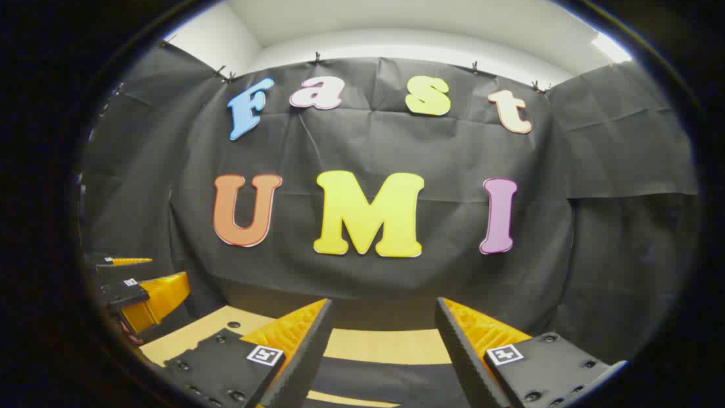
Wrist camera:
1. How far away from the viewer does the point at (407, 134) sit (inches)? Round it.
27 in
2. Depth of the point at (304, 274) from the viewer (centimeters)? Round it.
63 cm
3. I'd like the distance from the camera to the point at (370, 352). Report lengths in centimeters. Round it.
50 cm
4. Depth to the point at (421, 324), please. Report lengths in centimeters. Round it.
62 cm
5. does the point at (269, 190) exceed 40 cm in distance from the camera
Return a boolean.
true
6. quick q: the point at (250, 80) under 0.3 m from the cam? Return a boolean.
false
